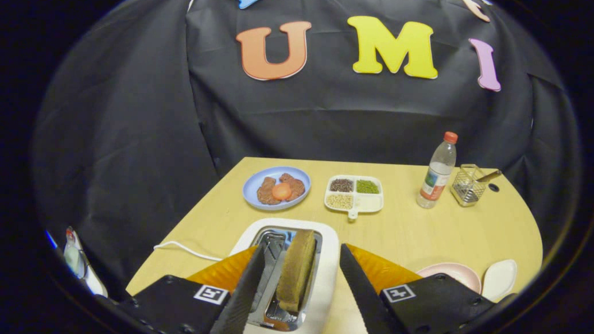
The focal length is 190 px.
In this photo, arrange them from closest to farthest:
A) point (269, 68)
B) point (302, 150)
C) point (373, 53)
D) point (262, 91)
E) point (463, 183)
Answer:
point (463, 183) → point (373, 53) → point (269, 68) → point (262, 91) → point (302, 150)

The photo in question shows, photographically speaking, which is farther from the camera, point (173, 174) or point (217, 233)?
point (173, 174)

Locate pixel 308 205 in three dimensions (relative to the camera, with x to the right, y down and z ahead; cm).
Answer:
(3.0, 11.8, 48.9)

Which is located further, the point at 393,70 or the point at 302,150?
the point at 302,150

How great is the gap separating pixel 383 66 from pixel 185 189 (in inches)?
43.19

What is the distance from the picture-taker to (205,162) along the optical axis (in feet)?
2.888

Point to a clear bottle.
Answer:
(438, 173)

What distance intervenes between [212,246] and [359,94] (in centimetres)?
76.9

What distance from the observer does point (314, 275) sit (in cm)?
15.1

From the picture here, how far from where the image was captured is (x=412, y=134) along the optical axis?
2.216 ft

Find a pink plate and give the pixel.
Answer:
[455, 272]

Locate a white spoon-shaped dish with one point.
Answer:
(500,278)

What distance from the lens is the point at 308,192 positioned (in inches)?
21.22

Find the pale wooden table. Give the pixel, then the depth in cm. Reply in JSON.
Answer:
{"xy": [424, 230], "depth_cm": 34.3}

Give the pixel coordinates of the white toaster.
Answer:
[312, 322]

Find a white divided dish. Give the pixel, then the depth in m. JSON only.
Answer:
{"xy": [354, 193], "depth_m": 0.493}

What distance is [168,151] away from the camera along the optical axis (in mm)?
681

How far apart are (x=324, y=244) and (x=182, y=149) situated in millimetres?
824

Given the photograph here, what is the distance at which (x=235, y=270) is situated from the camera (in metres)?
0.098

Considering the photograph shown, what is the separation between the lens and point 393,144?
2.376 ft

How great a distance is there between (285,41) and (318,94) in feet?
1.007

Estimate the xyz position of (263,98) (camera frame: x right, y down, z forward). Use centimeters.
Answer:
(-14.6, -33.3, 73.4)

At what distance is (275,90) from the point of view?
710mm
